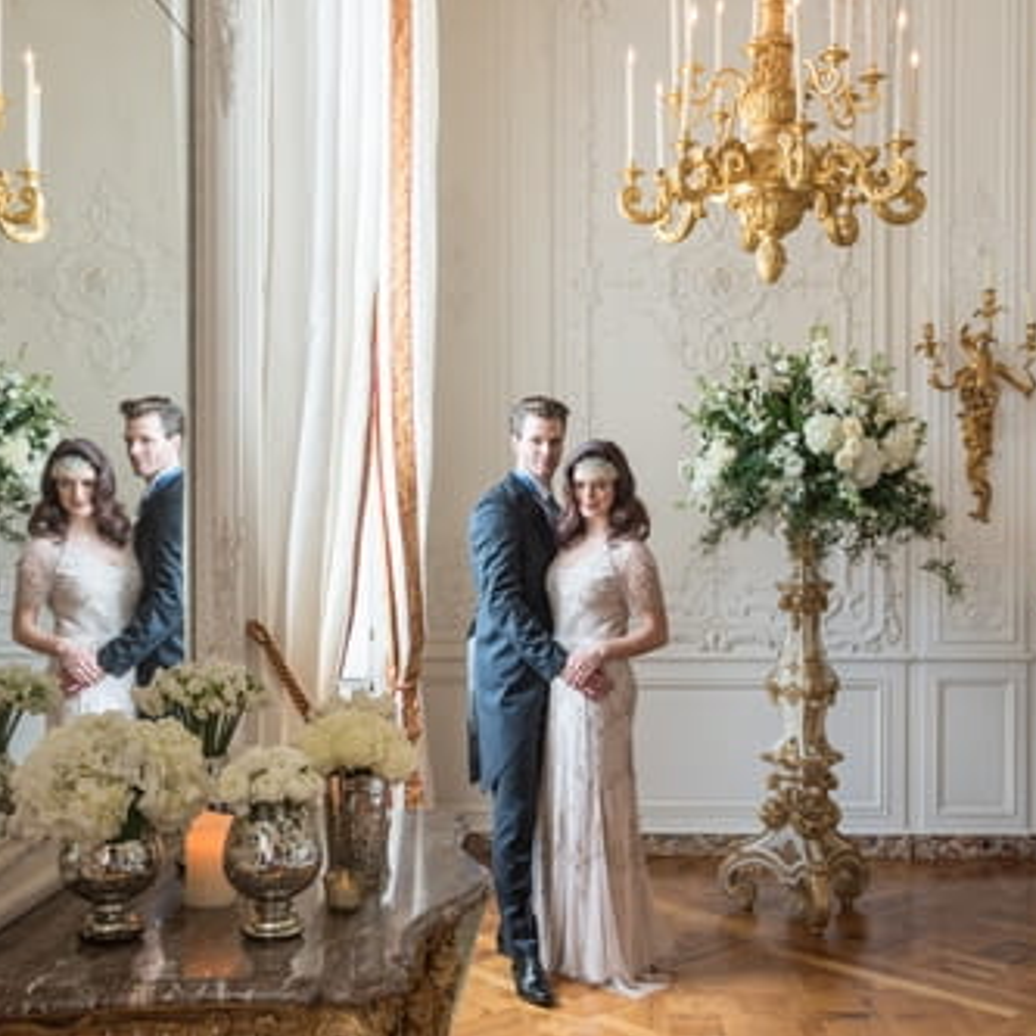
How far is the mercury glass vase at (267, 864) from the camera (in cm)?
202.0
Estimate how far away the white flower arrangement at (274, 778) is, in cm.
204.9
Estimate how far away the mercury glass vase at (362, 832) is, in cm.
226.6
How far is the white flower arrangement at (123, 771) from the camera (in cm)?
194.1
